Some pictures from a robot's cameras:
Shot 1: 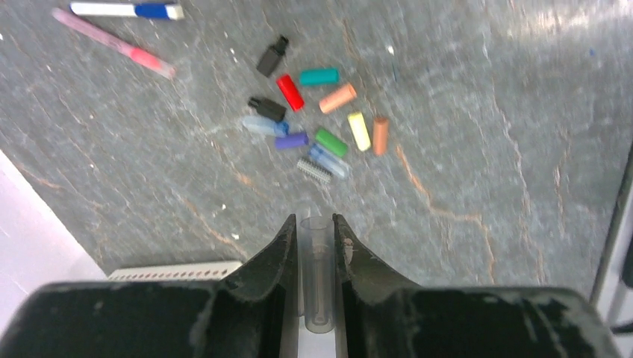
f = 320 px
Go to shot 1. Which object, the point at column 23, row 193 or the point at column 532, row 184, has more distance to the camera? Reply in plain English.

The farther one is the point at column 23, row 193.

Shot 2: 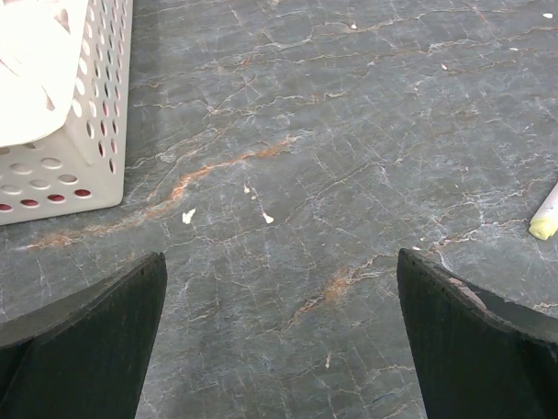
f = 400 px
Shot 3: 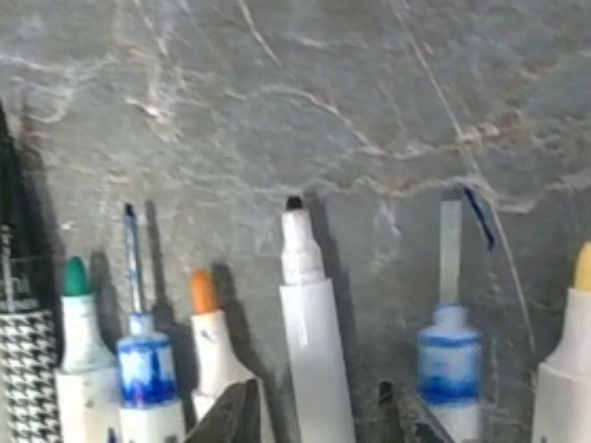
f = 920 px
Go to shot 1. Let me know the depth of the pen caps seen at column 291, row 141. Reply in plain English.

About 298 mm.

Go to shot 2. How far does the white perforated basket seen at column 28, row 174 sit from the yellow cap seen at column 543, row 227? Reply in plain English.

270 mm or so.

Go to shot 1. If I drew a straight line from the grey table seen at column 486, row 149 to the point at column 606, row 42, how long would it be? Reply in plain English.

They're about 97 mm apart.

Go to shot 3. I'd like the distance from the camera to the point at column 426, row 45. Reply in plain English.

I'd say 154 mm.

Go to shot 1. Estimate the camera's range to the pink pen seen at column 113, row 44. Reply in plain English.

288 mm from the camera.

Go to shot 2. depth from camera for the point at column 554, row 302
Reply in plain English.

The camera is 201 mm from the point at column 554, row 302.

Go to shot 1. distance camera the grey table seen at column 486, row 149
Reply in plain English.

About 262 mm.

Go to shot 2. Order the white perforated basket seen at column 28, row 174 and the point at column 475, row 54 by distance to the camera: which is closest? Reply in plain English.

The nearer one is the white perforated basket seen at column 28, row 174.

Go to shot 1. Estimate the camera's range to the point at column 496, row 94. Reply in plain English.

It's 237 mm away.

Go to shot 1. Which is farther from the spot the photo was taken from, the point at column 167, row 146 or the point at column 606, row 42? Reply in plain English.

The point at column 167, row 146 is the farther one.

